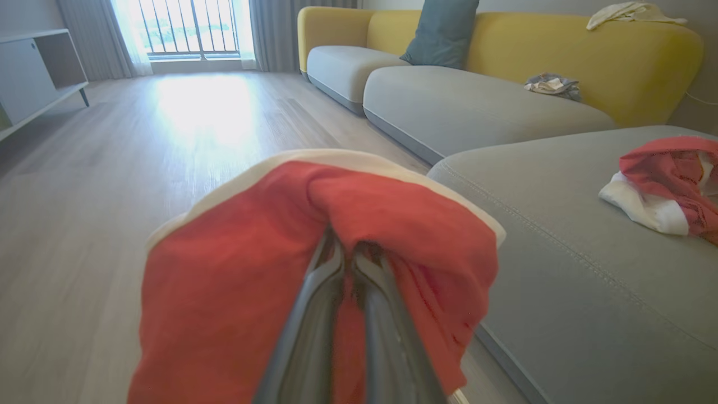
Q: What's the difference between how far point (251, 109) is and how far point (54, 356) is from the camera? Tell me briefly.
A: In this image, point (251, 109) is behind point (54, 356) by roughly 1.35 metres.
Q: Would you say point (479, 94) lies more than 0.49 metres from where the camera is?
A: yes
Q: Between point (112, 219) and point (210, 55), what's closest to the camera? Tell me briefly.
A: Of point (112, 219) and point (210, 55), the camera is closer to point (112, 219).
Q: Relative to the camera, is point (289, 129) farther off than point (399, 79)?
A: yes
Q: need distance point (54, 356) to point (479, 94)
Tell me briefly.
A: The 3D distance between point (54, 356) and point (479, 94) comes to 1.39 metres.
